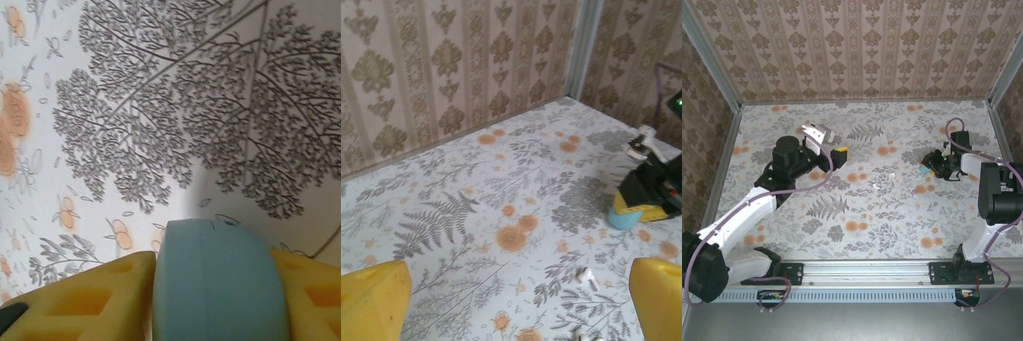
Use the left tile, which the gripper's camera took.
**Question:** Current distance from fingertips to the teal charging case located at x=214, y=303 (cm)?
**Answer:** 2.7

